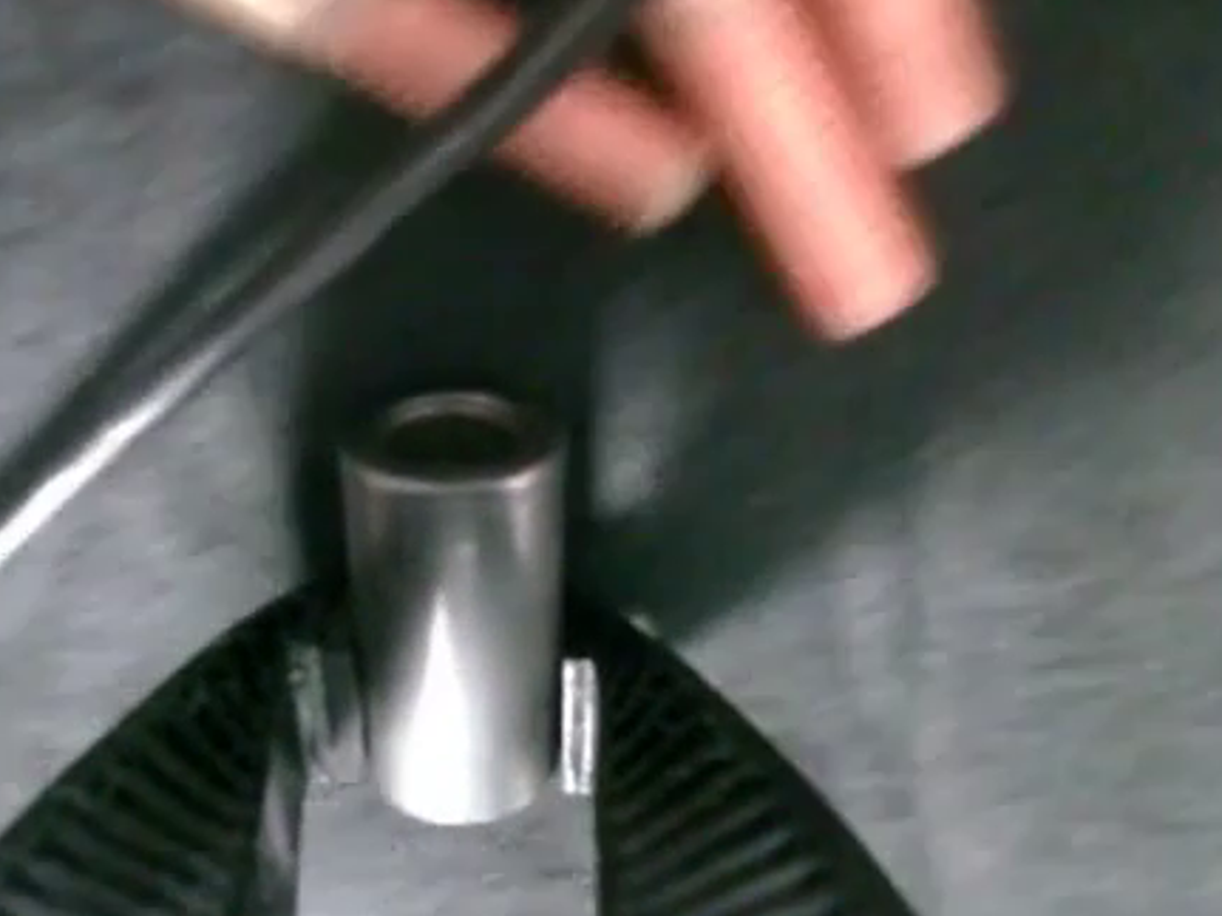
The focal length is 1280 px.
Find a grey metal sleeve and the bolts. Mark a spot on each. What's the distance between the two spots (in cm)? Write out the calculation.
Grey metal sleeve: pixel (457, 608), depth ≈ 11.0 cm
Bolts: pixel (545, 123), depth ≈ 10.4 cm
Offset in the image plane ≈ 4.1 cm
Depth offset = 11.0 − 10.4 = 0.6 cm
Distance = √(offset in the image plane² + depth offset²) = √(4.1² + 0.6²) = 4.1 cm
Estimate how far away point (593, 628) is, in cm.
12.3
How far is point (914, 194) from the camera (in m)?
0.115
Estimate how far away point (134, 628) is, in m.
0.135
